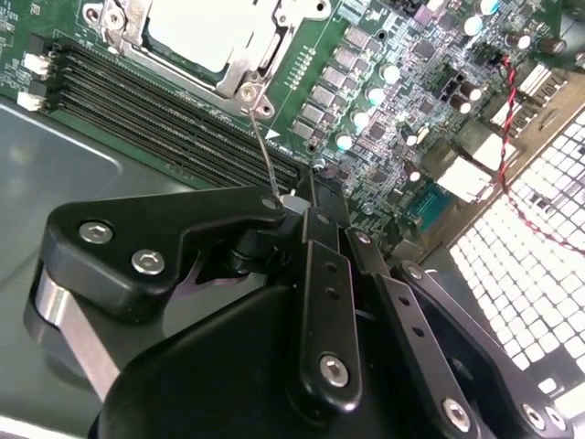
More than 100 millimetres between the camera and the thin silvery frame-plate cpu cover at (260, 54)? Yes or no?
Yes

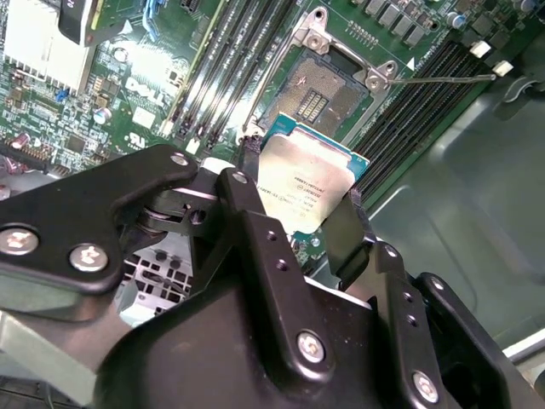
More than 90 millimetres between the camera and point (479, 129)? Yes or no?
Yes

